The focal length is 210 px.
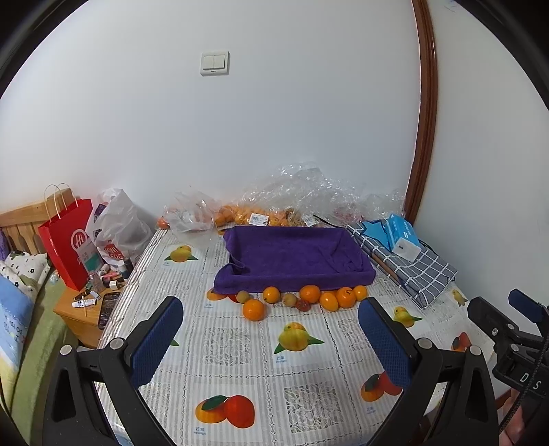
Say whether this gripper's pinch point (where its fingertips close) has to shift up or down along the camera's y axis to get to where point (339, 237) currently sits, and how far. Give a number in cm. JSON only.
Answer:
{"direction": "up", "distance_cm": 3.6}

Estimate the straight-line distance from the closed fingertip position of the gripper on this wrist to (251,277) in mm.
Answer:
284

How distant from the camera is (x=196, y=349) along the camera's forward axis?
297 mm

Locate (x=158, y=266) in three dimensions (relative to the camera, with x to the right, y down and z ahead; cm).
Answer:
(-27.4, 7.0, 45.7)

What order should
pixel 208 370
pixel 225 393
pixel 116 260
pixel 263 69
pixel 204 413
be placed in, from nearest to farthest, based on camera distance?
pixel 204 413 < pixel 225 393 < pixel 208 370 < pixel 263 69 < pixel 116 260

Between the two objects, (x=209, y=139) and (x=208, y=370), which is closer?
(x=208, y=370)

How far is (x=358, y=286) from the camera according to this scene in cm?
41.6

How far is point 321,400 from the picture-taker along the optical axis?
0.233m

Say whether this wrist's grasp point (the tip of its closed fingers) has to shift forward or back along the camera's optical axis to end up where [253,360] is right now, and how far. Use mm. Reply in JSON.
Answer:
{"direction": "forward", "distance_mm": 162}

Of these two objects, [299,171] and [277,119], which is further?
[299,171]

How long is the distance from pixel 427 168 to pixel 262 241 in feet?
2.378

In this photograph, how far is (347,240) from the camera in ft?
1.877

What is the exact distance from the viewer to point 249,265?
490 mm

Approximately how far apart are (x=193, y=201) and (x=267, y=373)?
414 mm

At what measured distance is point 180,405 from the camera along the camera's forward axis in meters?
0.208

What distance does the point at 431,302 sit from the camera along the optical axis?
386 mm

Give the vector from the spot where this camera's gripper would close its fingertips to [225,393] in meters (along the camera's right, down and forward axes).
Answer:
(-0.065, 0.189, 0.107)

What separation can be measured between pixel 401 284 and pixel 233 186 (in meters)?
0.588

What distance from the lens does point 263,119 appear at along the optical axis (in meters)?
0.591

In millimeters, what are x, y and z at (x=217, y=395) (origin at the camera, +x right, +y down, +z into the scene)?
(-77, 225, 234)

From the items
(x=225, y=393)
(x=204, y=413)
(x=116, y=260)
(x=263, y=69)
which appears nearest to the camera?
(x=204, y=413)

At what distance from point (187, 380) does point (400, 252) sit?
0.592 meters

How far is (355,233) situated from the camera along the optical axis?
0.571 metres

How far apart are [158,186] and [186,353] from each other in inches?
23.05

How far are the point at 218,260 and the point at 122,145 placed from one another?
0.555m

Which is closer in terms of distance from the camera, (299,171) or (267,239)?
(267,239)

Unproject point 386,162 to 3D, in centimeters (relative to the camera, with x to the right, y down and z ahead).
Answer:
(44.8, -29.1, 69.5)
